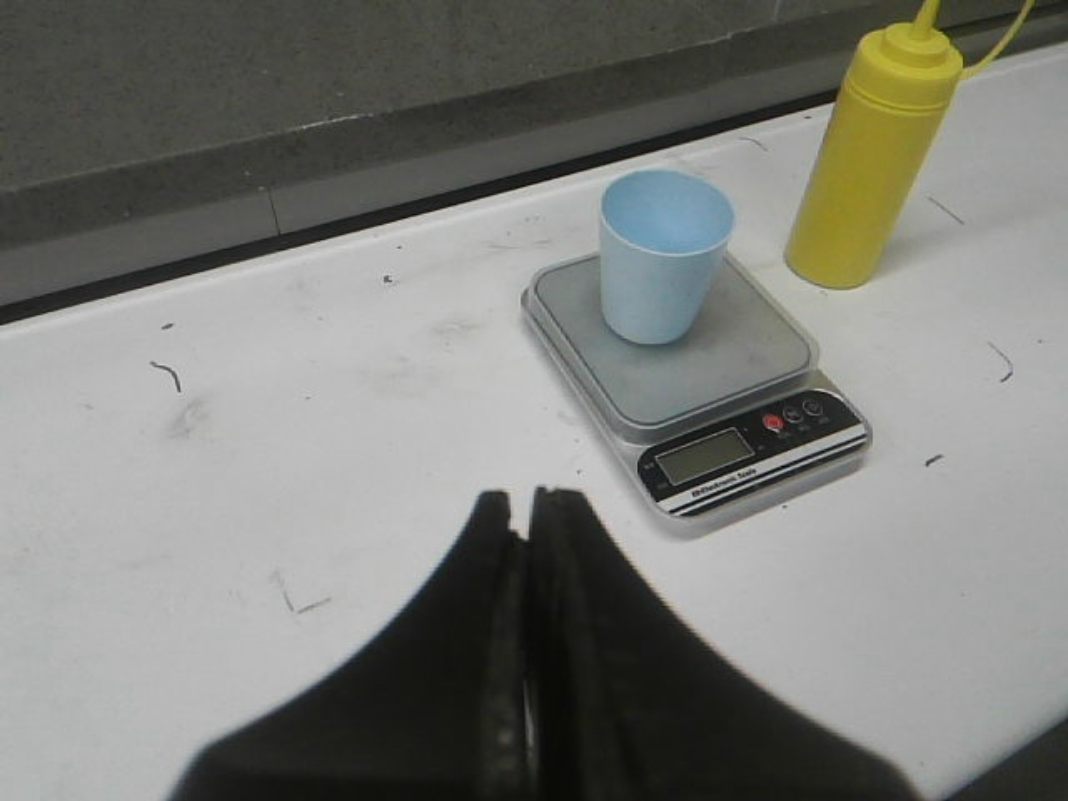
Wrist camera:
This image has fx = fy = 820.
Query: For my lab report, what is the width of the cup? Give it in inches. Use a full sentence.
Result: In reality, the cup is 2.6 in wide.
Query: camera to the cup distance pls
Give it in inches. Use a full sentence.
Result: The depth at the cup is 18.9 in.
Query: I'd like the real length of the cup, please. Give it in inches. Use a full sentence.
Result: Along its longest axis, the cup measures 3.9 in.
